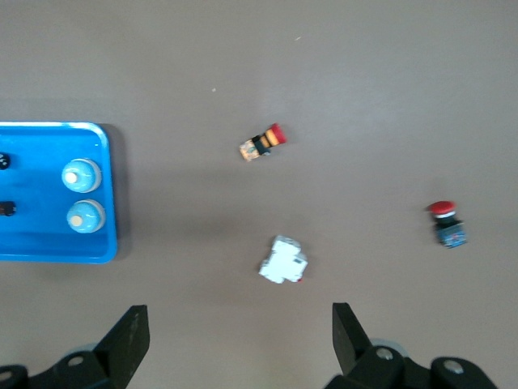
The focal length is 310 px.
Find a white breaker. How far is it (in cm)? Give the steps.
Pixel: (283, 260)
Endpoints: (276, 282), (296, 240)
Span in pixels = √((296 - 276)² + (282 - 240)²) = 47 px
Real span ≈ 8.4 cm
Distance from the camera = focal length × real span / span in pixels = 310 × 8.4 / 47 = 55.4 cm
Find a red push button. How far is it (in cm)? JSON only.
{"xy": [446, 224], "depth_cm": 54.6}
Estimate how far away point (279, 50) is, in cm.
53.0
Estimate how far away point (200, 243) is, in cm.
60.4
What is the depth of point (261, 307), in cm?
62.1
